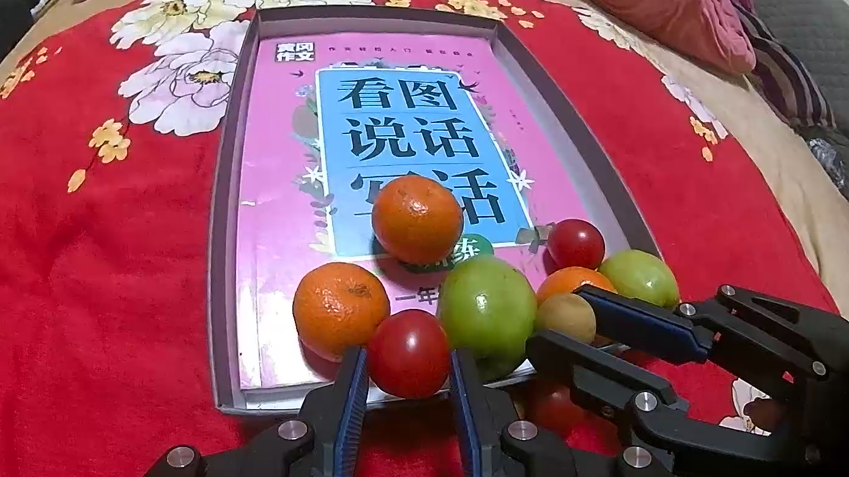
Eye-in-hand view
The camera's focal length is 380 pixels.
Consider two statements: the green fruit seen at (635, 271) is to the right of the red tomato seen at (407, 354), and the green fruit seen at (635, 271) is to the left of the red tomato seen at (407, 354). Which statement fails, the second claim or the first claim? the second claim
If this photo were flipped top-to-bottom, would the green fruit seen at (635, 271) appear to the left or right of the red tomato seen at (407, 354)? right
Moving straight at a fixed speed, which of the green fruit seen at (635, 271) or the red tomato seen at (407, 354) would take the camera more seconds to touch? the green fruit
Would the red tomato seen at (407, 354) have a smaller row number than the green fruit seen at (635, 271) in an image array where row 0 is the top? no
